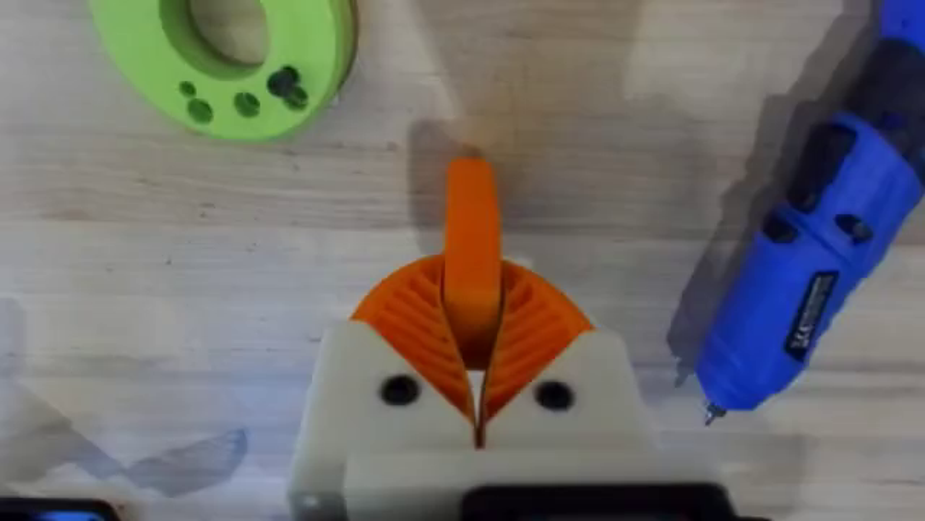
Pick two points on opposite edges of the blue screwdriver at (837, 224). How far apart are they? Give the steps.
Physical size ~ 4.6 cm
Edges: (786, 196), (886, 251)
Apparent size = sqrt((886 - 786)**2 + (251 - 196)**2) = 114 px
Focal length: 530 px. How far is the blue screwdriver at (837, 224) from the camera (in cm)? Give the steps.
Depth = focal length * physical size / apparent size = 530 * 4.6 / 114 = 21.4 cm
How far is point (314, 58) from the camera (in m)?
0.19
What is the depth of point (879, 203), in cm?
20.2
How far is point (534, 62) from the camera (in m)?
0.21
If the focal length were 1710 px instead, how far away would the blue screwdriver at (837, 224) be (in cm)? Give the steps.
Depth = focal length * physical size / apparent size = 1710 * 4.6 / 114 = 69.0 cm
